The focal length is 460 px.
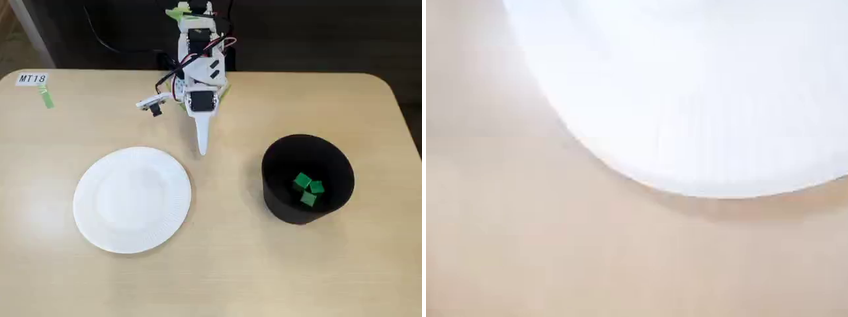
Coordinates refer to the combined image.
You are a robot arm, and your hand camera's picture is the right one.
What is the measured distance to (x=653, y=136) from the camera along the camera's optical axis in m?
0.15

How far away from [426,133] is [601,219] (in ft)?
0.51

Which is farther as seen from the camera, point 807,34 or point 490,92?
point 490,92

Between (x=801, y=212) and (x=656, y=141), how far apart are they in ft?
0.14

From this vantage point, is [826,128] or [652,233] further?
[652,233]

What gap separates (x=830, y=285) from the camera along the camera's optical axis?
0.13 m

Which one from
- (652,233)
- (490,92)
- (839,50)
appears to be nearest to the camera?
(839,50)

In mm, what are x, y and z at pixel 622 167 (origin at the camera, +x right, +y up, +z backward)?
(-4, -3, -154)

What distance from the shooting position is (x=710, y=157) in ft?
0.44

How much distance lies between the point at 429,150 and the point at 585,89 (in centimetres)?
15.5

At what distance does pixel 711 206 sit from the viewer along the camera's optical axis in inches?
5.59

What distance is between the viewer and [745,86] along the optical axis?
0.415ft

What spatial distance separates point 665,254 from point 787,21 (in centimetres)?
7.5

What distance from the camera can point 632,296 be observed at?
0.17 meters

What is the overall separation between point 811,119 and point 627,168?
56 mm

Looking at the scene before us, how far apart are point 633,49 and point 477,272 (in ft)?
0.54

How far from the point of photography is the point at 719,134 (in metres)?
0.13

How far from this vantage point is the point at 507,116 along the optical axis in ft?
0.69

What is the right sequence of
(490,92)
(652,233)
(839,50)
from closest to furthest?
(839,50)
(652,233)
(490,92)

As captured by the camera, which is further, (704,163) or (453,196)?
(453,196)

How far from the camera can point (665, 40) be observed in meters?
0.14

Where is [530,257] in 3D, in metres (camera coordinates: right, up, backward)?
(-0.049, -0.046, -0.212)

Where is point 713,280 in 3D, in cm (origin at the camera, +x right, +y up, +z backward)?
(2.3, -3.7, -14.6)
